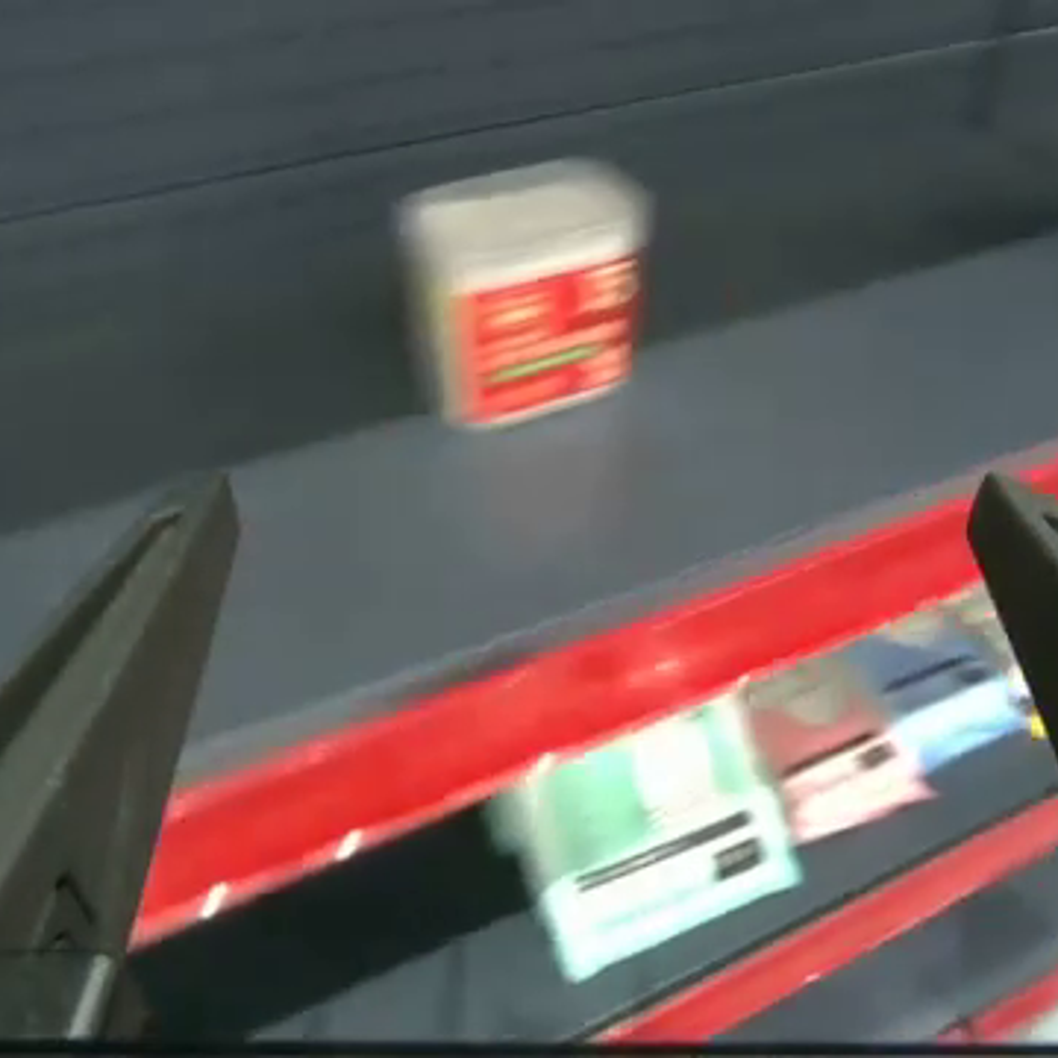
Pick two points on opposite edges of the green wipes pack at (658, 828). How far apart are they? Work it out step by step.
Physical size ≈ 18.6 cm
Edge pixels: (529, 887), (765, 780)
Size in the image = √((765 − 529)² + (887 − 780)²) = 259 px
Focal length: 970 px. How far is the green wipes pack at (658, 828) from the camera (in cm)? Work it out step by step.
Depth = focal length × physical size / size in the image = 970 × 18.6 / 259 = 69.7 cm
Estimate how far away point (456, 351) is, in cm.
39.6
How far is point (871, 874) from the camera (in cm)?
71.4
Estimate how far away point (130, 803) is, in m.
0.097
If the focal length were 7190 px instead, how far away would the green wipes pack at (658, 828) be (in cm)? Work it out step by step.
Depth = focal length × physical size / size in the image = 7190 × 18.6 / 259 = 516.3 cm
